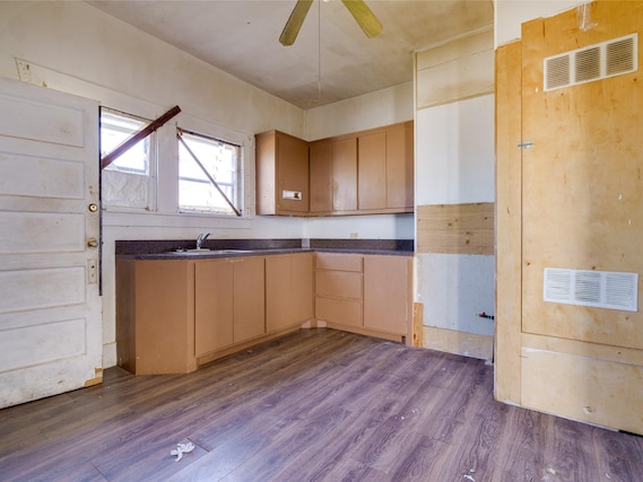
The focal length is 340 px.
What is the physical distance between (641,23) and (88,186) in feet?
11.6

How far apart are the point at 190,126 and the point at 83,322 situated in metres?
2.01

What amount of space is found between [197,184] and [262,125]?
120 centimetres

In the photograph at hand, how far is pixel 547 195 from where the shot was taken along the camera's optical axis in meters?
2.04

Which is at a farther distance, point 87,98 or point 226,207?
point 226,207

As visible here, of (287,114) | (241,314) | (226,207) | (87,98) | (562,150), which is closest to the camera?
(562,150)

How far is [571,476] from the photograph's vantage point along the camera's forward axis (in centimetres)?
152

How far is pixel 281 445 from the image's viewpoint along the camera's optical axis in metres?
1.74

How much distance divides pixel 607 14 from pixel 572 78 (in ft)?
1.13

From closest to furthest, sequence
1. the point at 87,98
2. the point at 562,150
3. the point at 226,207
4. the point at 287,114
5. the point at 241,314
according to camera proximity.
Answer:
the point at 562,150
the point at 87,98
the point at 241,314
the point at 226,207
the point at 287,114

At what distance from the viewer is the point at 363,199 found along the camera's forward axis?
3963mm

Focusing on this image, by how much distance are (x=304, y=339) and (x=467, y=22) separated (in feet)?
10.9

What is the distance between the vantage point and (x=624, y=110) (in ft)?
6.03

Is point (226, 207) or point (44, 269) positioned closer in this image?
point (44, 269)

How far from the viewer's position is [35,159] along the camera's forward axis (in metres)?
2.21

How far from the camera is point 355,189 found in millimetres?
4029

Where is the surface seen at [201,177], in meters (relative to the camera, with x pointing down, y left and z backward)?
(-0.67, 1.27, -3.55)

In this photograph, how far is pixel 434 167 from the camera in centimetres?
323

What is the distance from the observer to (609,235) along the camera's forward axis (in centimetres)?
188

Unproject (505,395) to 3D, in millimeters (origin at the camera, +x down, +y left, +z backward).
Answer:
(997, -1185, -2181)

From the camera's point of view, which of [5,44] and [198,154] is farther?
[198,154]

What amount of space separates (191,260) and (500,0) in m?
2.81

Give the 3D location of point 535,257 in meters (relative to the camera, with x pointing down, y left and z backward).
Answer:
(0.10, -1.31, -2.08)
